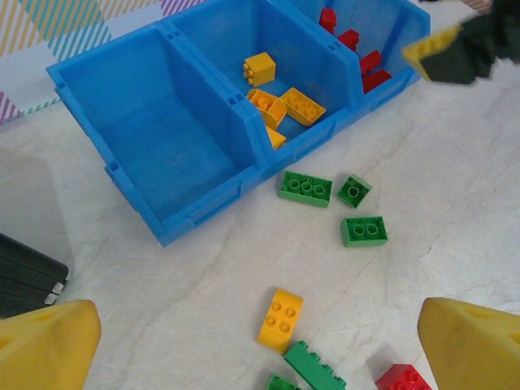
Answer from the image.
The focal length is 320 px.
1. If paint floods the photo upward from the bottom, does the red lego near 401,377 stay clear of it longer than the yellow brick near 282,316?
no
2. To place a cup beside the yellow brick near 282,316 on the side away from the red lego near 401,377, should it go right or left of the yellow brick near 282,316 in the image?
left
